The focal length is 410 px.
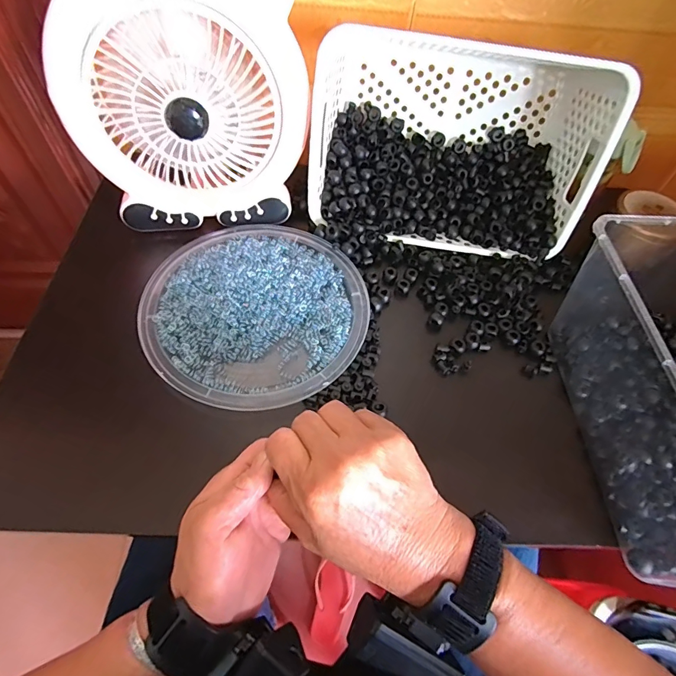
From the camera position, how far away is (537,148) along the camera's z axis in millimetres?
530

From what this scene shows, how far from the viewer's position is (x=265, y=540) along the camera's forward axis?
0.964 ft

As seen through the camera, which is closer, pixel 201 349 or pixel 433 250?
pixel 201 349

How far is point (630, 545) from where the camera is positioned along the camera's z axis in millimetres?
346

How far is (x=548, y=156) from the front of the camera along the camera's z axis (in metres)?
0.527

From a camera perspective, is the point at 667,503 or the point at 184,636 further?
the point at 667,503

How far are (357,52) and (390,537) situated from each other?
514 millimetres

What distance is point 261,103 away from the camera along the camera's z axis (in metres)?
0.425

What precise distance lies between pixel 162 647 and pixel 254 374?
0.743 ft

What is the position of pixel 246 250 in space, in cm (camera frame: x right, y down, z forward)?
(-10.6, -10.1, 47.7)

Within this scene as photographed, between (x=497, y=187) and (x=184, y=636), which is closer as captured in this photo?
(x=184, y=636)

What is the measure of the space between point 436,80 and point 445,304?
27.2 cm

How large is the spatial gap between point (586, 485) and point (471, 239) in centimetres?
29.6

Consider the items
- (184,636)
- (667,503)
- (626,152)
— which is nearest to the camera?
(184,636)

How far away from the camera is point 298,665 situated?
0.239m

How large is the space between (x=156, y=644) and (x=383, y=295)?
0.362 metres

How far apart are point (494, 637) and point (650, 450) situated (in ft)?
0.871

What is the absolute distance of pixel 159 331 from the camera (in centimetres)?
42.2

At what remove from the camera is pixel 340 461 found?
23.1 cm

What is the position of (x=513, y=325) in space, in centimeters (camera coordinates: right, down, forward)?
(19.6, -1.3, 46.0)

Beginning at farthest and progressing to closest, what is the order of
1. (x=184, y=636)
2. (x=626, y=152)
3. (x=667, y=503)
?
(x=626, y=152), (x=667, y=503), (x=184, y=636)

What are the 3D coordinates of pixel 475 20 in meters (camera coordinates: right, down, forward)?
(0.157, -0.364, 0.473)

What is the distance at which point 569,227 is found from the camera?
1.569ft
